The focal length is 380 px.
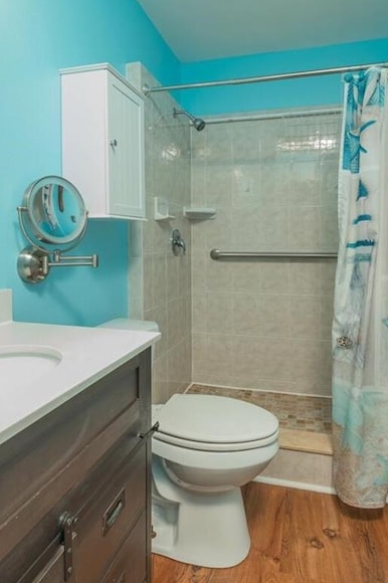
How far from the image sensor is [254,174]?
248cm

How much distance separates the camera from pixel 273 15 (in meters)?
1.95

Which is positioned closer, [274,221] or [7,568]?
[7,568]

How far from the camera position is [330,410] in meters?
2.35

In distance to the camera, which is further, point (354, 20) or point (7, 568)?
point (354, 20)

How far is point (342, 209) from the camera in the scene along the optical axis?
1621mm

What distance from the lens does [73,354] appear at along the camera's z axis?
31.7 inches

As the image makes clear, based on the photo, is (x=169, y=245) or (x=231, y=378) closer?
(x=169, y=245)

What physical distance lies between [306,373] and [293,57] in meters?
2.06

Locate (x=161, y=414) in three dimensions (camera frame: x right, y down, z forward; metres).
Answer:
(-0.13, 0.48, 1.61)

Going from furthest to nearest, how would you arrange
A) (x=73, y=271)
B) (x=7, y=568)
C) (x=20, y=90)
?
(x=73, y=271)
(x=20, y=90)
(x=7, y=568)

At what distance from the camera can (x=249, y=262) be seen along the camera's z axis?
2586 mm

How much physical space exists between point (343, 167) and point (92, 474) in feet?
4.88

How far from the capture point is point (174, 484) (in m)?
1.58

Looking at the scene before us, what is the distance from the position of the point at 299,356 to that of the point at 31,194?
1986mm

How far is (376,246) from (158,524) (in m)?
1.42

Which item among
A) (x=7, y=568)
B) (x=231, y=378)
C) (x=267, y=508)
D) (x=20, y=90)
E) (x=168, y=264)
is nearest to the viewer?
(x=7, y=568)

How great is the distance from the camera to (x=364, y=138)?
1.57 m

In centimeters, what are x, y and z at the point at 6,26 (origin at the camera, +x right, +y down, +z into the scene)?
(-53, -76, 102)

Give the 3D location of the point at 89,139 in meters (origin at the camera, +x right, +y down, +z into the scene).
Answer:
(-0.36, -0.53, 1.27)

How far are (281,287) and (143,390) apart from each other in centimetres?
173

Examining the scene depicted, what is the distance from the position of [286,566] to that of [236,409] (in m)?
0.54

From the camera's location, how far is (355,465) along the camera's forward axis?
5.57 feet
